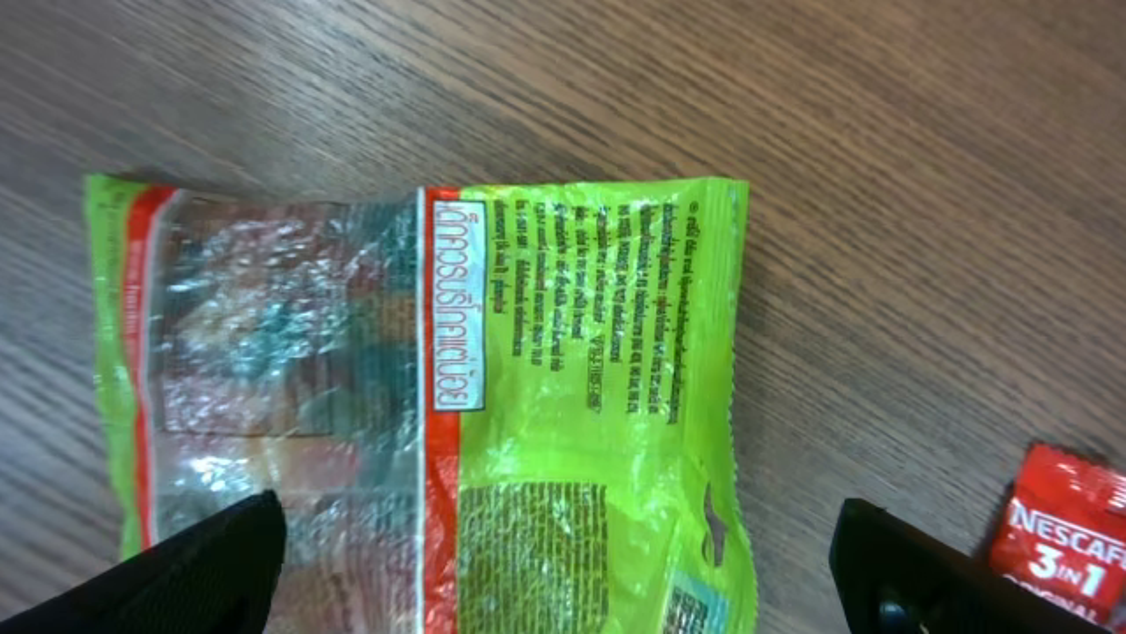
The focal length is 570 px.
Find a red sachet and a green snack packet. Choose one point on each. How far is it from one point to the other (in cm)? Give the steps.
Red sachet: pixel (1065, 539), depth ~ 15.6 cm
Green snack packet: pixel (440, 405), depth ~ 14.0 cm
Offset across the image ~ 17.3 cm
Depth offset = 15.6 - 14.0 = 1.6 cm
Total distance = sqrt(offset across the image**2 + depth offset**2) = sqrt(17.3**2 + 1.6**2) = 17.4 cm
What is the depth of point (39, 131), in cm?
15.0
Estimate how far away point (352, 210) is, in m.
0.14
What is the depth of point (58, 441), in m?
0.16
